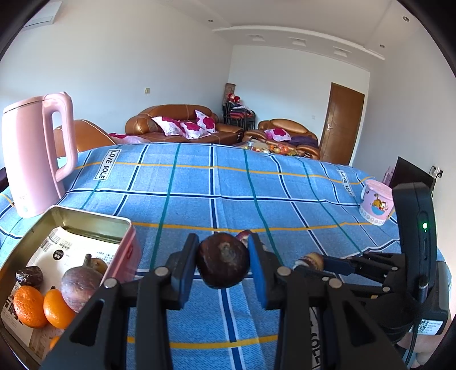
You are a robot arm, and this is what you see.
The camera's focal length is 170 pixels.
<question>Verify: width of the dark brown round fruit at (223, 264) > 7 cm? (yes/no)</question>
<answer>no</answer>
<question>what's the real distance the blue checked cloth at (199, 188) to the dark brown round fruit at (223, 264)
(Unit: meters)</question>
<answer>About 0.232 m.</answer>
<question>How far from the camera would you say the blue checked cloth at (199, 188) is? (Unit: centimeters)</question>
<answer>The camera is 31.9 cm from the blue checked cloth at (199, 188).</answer>
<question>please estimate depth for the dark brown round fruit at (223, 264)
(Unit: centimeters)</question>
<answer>9.7 cm.</answer>
